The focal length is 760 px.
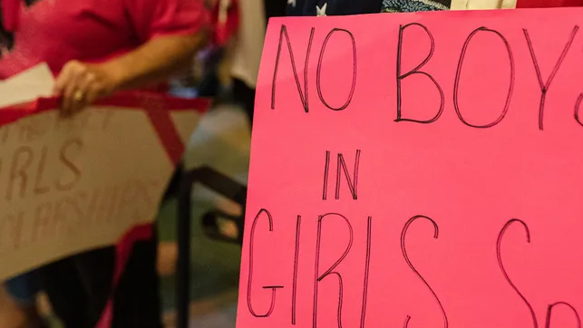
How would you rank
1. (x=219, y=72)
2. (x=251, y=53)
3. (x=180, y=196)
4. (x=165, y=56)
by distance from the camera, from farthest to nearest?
(x=219, y=72) > (x=251, y=53) > (x=180, y=196) > (x=165, y=56)

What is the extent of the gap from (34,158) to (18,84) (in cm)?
12

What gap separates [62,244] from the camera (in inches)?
54.8

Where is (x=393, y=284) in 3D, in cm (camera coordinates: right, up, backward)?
(10, -11, -72)

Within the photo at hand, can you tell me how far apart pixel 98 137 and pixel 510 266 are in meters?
0.86

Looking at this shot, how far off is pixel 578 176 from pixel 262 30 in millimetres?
1626

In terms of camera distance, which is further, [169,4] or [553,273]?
[169,4]

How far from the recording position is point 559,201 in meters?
0.64

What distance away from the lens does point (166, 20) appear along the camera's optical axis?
1.36 meters

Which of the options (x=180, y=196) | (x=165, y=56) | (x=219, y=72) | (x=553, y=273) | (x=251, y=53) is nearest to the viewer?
(x=553, y=273)

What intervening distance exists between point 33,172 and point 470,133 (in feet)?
2.78

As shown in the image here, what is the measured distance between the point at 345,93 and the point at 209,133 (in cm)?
267

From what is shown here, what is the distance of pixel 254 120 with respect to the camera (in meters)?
0.77

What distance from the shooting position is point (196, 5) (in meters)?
1.41

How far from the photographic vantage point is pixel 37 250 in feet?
4.49

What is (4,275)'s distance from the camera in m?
1.35

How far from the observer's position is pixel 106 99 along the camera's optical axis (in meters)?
1.29

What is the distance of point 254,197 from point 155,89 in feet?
2.46

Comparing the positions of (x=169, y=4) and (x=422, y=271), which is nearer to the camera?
(x=422, y=271)

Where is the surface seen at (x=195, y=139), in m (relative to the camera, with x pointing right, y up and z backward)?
(-0.42, 0.11, -3.32)

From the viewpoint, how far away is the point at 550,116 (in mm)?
641

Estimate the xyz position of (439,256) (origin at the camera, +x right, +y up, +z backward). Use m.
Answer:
(0.14, -0.09, -0.70)

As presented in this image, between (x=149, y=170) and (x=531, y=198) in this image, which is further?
(x=149, y=170)
